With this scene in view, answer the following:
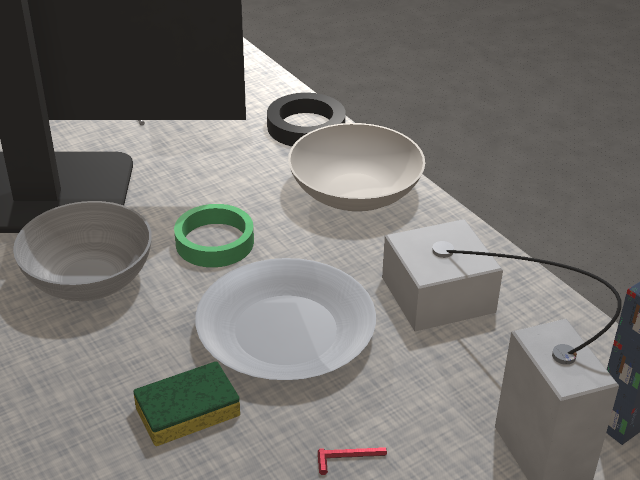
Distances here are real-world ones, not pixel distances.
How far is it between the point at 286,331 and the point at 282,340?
0.015m

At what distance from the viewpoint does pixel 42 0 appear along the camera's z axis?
1.138 m

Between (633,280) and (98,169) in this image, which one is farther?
(633,280)

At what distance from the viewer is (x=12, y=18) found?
3.680ft

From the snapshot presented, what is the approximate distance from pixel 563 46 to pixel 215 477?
241.2cm

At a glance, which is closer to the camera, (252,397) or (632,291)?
(632,291)

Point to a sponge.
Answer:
(186, 403)

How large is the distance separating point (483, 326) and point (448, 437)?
168 mm

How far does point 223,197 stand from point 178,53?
206 mm

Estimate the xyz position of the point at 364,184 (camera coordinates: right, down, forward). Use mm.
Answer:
(58, -72, 1321)

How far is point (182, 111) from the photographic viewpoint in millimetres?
1229

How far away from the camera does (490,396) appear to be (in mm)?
1033

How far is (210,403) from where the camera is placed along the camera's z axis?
0.985 metres

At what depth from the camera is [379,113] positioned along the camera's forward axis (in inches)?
107.98

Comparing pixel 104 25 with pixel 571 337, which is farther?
pixel 104 25

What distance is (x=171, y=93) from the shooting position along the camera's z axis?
1.214 metres

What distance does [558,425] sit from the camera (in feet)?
2.866

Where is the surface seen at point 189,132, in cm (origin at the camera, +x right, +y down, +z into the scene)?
(-18.3, -15.1, 142.4)
